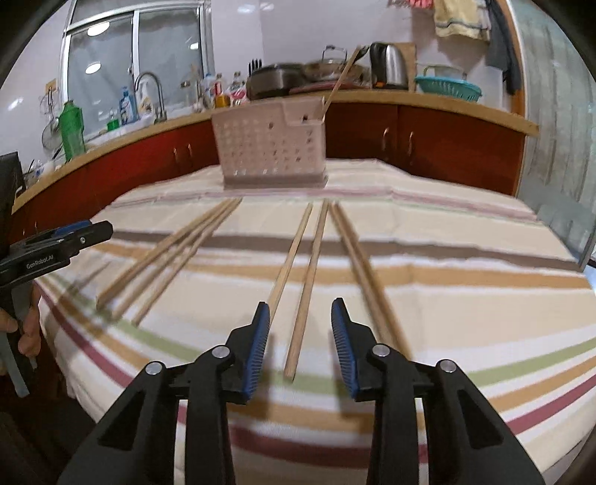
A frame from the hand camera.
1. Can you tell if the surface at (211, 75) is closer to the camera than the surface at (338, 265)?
No.
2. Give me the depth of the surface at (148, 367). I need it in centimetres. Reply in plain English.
The depth of the surface at (148, 367) is 6.4 centimetres.
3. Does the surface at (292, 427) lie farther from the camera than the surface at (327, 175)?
No.
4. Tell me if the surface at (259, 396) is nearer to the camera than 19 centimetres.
Yes.
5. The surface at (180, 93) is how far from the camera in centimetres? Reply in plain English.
From where the picture was taken, the surface at (180, 93) is about 113.8 centimetres away.
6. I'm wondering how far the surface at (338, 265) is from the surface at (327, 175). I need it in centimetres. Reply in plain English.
A straight line from the surface at (327, 175) to the surface at (338, 265) would be 24.8 centimetres long.
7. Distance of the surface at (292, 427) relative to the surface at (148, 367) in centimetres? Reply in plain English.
The surface at (148, 367) and the surface at (292, 427) are 7.6 centimetres apart.
